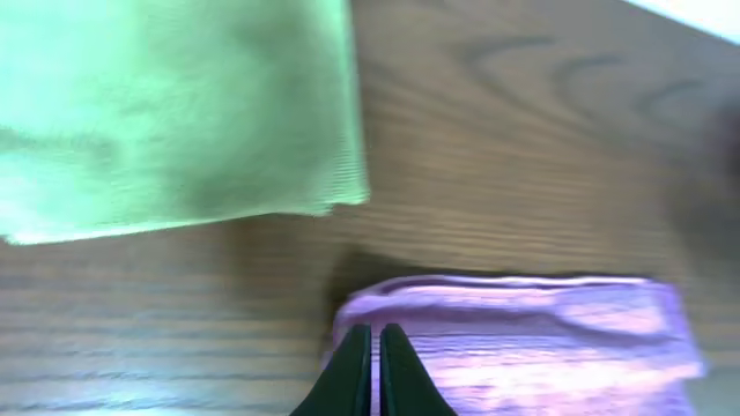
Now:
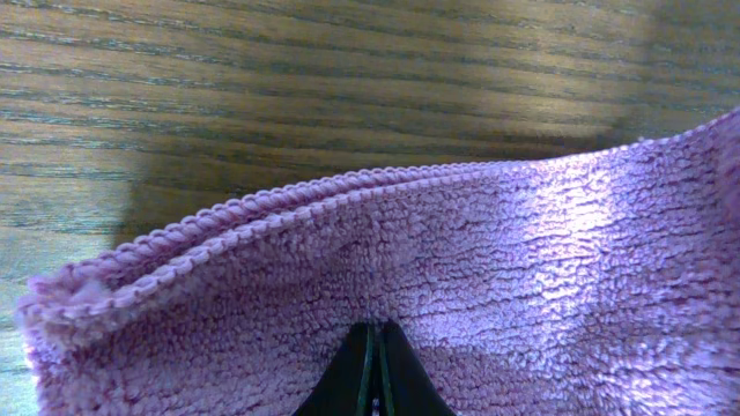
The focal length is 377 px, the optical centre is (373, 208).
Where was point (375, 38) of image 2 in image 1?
[426, 230]
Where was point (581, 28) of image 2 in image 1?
[497, 223]
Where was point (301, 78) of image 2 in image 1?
[402, 244]
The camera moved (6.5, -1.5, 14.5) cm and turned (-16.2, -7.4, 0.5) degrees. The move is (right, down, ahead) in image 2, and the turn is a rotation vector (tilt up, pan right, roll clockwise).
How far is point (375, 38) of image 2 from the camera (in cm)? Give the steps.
Match in image 1: (426, 230)
Lens distortion: small
Corrected for the turn = (426, 230) rotated by (16.2, 7.4, -0.5) degrees = (479, 120)
Shift in x = 479 - 375 = 104 px
Pixels from centre = 479 - 373 = 106 px
Depth = (focal length · move right - pixels from centre · move ahead) / shift = (377 · 6.5 - 106 · 14.5) / 104 = (2450.5 - 1537) / 104 = 913.5 / 104 = 8.8 cm
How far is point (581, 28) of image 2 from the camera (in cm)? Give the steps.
Match in image 1: (497, 223)
Lens distortion: small
Corrected for the turn = (497, 223) rotated by (16.2, 7.4, -0.5) degrees = (558, 111)
Shift in y = 111 - 28 = 83 px
Pixels from centre = 111 - 208 = -97 px
Depth = (focal length · move down - pixels from centre · move ahead) / shift = (377 · (-1.5) - (-97) · 14.5) / 83 = (-565.5 - (-1406.5)) / 83 = 841 / 83 = 10.1 cm
